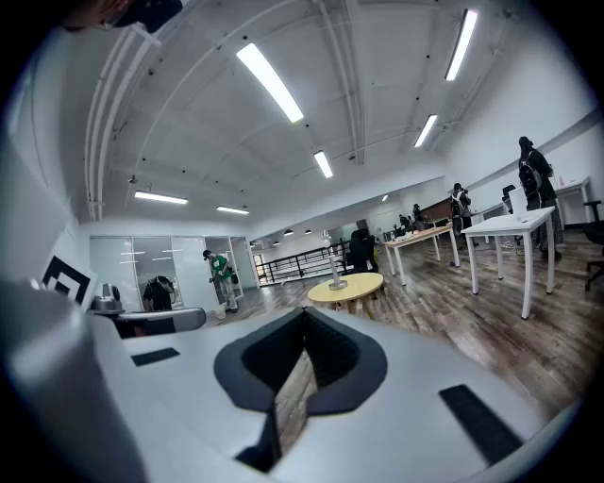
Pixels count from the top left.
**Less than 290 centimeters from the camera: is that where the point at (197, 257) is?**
no

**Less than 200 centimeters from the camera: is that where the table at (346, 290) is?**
yes

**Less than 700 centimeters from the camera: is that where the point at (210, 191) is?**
yes

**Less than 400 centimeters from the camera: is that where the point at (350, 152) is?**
yes

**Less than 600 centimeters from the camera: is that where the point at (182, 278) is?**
yes

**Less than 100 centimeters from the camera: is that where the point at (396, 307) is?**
no

